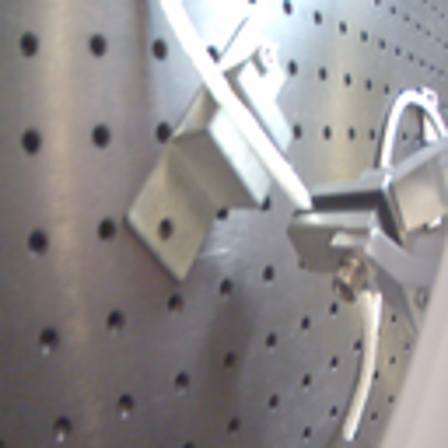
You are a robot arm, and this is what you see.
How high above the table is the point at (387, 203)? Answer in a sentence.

It's 6.8 cm up.

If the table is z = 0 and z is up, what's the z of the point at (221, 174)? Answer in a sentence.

Its height is 2.0 cm.

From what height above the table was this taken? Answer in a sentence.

It's 12.4 cm up.

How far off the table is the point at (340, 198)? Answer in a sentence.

Its height is 4.9 cm.

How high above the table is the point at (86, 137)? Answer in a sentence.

Its height is 0.0 cm.

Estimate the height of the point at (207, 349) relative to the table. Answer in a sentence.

It's 0.0 cm up.

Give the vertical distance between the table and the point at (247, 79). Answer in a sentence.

Its height is 2.8 cm.

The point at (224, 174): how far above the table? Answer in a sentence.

It's 2.2 cm up.

